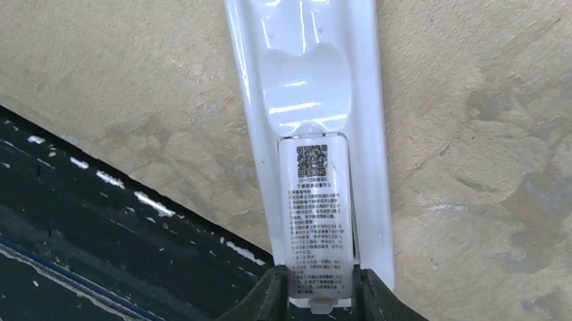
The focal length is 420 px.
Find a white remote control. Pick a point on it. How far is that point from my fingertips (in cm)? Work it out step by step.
Where the fingertips would meet: at (323, 272), depth ≈ 14.8 cm
White remote control: at (318, 221), depth ≈ 14.1 cm
Ahead = object depth - fingertip depth = 14.1 - 14.8 = -0.7 cm
Right of the fingertips ≈ -0.2 cm
Down from the fingertips ≈ -1.8 cm
Total distance = sqrt(ahead^2 + right^2 + down^2) = sqrt((-0.7)^2 + (-0.2)^2 + (-1.8)^2) = 1.9 cm
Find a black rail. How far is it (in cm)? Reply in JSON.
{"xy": [55, 251], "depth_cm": 20.1}
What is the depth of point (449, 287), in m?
0.188
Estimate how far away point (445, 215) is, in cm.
17.4
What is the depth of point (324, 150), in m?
0.140
